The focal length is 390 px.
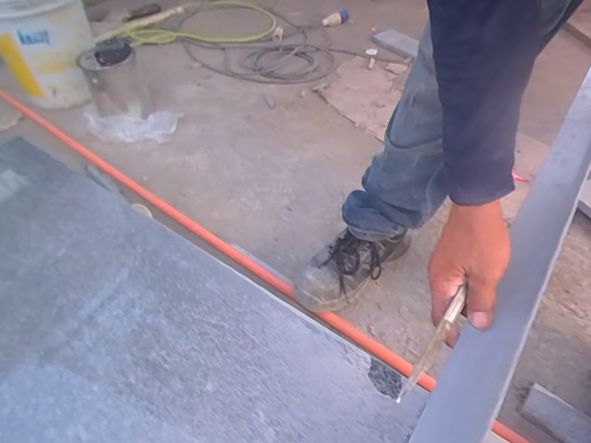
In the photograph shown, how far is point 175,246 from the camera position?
521 millimetres

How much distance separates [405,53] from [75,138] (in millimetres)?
1177

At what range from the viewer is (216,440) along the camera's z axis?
0.372m

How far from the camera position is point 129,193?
0.987m

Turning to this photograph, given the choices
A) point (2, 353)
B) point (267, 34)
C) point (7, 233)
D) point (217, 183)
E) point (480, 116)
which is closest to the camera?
point (480, 116)

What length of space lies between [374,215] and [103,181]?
0.690 m

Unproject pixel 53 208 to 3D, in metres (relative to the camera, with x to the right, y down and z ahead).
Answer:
(-0.350, -0.019, 0.569)

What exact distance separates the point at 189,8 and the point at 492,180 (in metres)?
1.867

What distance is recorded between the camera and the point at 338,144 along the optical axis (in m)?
1.117

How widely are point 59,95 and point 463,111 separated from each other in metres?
1.260

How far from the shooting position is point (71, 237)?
54.7cm

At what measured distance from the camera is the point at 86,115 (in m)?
1.156

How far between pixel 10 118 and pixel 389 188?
116.0cm

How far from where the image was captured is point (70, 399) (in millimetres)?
405

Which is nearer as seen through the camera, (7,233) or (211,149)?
(7,233)

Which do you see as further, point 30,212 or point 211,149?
point 211,149

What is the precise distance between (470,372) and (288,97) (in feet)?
3.539

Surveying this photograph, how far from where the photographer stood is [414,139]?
1.984 feet

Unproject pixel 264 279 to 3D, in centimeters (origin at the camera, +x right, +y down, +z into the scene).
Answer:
(-6.2, 11.6, 79.2)

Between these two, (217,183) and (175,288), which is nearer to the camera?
(175,288)

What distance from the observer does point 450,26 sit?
0.339 meters

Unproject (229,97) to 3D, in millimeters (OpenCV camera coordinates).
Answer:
(-221, -413, 1312)

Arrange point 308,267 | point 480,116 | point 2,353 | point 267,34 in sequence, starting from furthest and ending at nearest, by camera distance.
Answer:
point 267,34 → point 308,267 → point 2,353 → point 480,116
